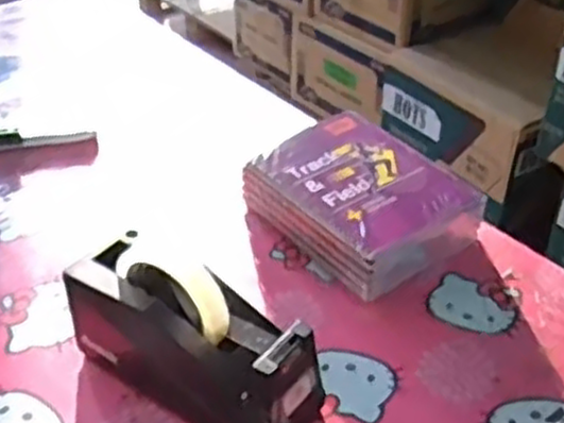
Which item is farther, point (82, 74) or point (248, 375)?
point (82, 74)

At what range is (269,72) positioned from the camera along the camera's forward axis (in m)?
2.463

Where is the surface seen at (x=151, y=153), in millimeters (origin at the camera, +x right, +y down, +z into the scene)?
(-148, -66, 923)

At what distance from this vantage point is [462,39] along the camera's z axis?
1.975 m

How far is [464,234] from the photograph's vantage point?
787 millimetres

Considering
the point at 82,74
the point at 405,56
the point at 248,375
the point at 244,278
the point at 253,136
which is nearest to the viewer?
the point at 248,375

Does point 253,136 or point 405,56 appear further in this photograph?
point 405,56

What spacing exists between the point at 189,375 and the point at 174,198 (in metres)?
0.301

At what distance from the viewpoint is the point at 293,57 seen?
233.7 cm

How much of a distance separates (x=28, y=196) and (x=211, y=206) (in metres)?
0.192

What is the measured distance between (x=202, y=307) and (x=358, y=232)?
19.1 cm

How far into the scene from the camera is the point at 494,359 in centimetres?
67.4

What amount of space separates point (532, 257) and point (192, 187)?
363mm

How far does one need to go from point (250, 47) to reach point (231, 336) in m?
2.012

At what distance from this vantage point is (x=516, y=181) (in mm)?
1712

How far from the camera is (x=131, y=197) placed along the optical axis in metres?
0.864

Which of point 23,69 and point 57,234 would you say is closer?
point 57,234

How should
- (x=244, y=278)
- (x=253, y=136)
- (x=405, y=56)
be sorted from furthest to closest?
1. (x=405, y=56)
2. (x=253, y=136)
3. (x=244, y=278)

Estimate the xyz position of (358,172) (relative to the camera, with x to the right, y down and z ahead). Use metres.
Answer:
(0.076, -0.039, 0.793)

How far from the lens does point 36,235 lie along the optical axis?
814mm

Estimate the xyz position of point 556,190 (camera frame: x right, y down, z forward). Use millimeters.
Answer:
(570, -43, 1627)

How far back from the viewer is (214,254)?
798mm

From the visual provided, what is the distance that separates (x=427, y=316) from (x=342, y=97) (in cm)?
154.5
